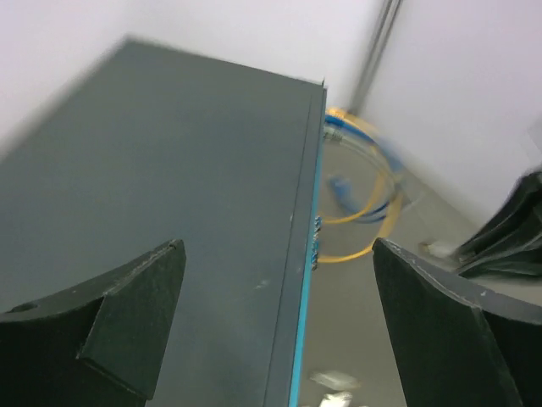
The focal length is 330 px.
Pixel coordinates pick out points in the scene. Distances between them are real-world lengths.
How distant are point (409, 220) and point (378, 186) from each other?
107 mm

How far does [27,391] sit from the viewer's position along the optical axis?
6.2 cm

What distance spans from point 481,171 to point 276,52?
0.53 m

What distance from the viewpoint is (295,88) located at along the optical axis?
46.4cm

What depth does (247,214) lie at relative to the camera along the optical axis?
0.30 metres

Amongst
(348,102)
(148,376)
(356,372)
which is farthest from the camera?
(348,102)

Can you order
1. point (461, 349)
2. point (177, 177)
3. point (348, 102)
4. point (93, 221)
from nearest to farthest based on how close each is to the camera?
point (461, 349) < point (93, 221) < point (177, 177) < point (348, 102)

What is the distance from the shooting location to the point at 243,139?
0.37 m

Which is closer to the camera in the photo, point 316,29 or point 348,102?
point 316,29

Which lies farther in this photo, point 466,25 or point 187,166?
point 466,25

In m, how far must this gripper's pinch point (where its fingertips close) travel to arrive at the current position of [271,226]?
0.15

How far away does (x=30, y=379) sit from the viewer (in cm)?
6.2

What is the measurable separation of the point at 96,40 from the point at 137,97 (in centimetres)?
14.5

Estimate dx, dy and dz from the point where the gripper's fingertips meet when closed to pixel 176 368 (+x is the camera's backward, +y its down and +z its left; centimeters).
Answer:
(-6.2, 8.7, 6.5)

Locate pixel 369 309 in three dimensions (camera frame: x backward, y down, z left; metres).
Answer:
(-0.580, 0.185, -0.166)

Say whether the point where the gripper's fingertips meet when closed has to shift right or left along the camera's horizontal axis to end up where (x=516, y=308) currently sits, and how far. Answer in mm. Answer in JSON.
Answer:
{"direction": "right", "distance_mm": 52}

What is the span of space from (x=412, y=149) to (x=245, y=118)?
0.62 m

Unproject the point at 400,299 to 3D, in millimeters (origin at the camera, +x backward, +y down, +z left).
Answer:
(-114, 33, -43)

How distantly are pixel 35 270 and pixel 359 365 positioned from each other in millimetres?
464

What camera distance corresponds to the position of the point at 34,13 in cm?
39.3

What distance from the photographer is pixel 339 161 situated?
32.10 inches

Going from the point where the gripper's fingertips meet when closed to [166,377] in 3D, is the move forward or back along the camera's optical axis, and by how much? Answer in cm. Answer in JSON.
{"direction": "forward", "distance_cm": 5.8}

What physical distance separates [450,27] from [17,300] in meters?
0.82

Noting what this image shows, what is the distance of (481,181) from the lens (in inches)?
29.99

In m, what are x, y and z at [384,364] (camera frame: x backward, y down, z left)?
(-0.523, 0.255, -0.173)

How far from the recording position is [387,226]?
0.70 metres

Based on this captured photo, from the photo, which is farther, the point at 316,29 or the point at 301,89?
the point at 316,29
